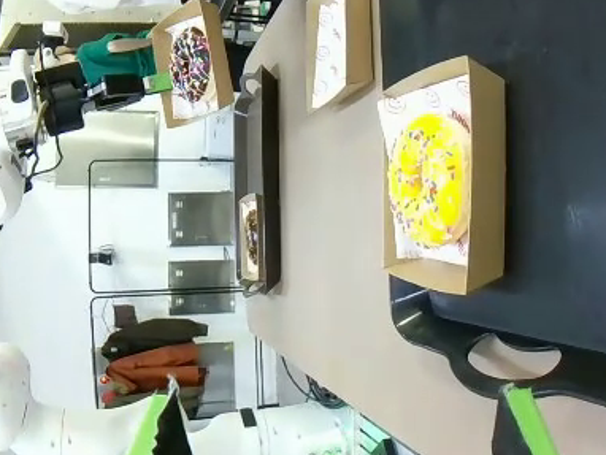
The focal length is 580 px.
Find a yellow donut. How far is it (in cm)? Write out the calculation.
Location: (429, 167)
Endpoints: (429, 114), (429, 246)
Apparent size = 246 − 114 = 132 px
Real size ≈ 9.0 cm
Depth = focal length × real size ÷ apparent size = 580 × 9.0 ÷ 132 = 39.5 cm
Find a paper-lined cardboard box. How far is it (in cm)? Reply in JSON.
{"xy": [486, 262], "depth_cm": 34.1}
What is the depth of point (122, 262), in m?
4.099
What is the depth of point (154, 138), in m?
4.215
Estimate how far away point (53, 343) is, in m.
3.899
